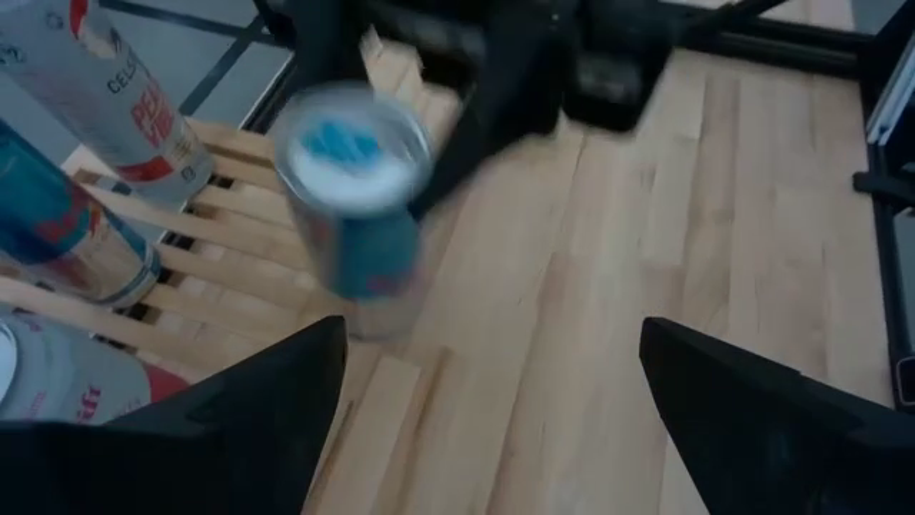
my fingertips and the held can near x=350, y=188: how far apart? That's about 7.1 cm.
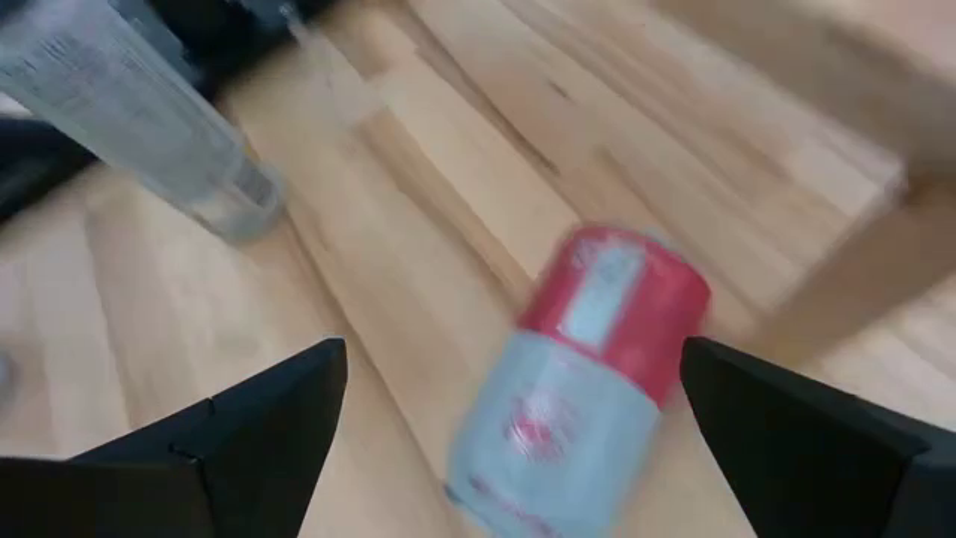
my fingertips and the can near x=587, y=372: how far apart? That's about 6.7 cm.
